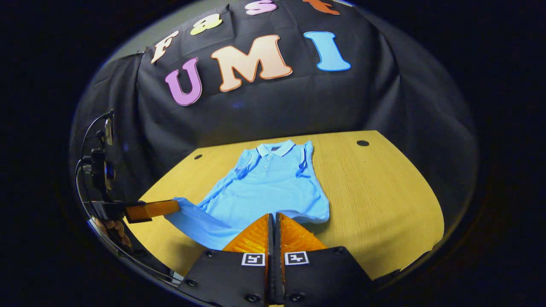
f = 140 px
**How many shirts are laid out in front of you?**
One

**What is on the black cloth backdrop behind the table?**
Large colourful letters

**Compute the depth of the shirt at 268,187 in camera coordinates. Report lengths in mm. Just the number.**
364

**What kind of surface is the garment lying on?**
A light wooden tabletop

